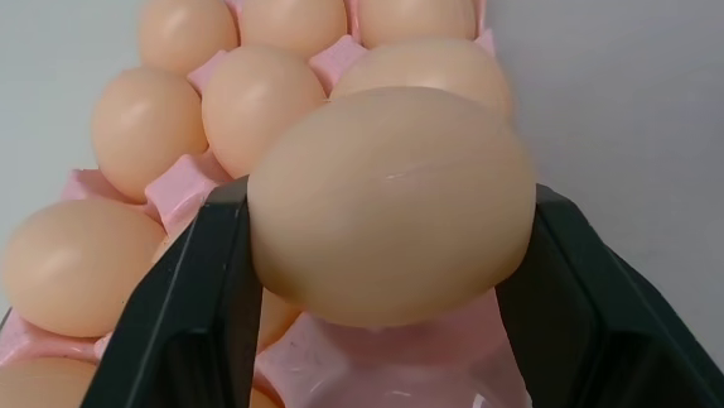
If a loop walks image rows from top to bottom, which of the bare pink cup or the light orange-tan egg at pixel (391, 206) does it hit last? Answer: The bare pink cup
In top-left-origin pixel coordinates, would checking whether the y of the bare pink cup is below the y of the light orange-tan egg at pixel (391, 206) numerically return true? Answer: No
